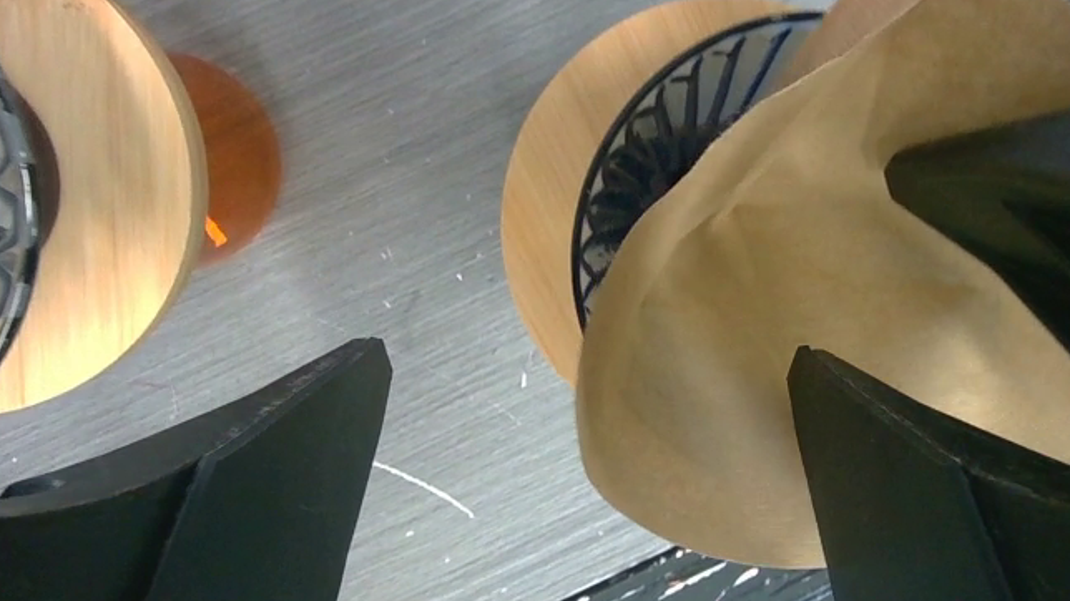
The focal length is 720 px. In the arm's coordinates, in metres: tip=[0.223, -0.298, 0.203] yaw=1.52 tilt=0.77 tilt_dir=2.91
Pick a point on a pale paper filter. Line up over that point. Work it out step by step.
Pale paper filter: at (775, 261)
Spot straight below the gripper: (558, 323)
Error right in the picture ≈ 0.042 m
Error up in the picture ≈ 0.019 m
Picture right, in the arm's axes = (cos(yaw), sin(yaw)) = (cos(1.52), sin(1.52)) = (0.051, 0.999)
Picture up, in the arm's axes = (-sin(yaw), cos(yaw)) = (-0.999, 0.051)
Move = error right * picture right + error up * picture up = 0.042 * (0.051, 0.999) + 0.019 * (-0.999, 0.051) = (-0.017, 0.043) m
Target = tip + move = (0.223, -0.298) + (-0.017, 0.043) = (0.206, -0.255) m
Distance to move = sqrt((-0.017)^2 + 0.043^2) = 0.046 m
Lined up before moving (within 0.02 m)? 0.046 >= 0.02, so no
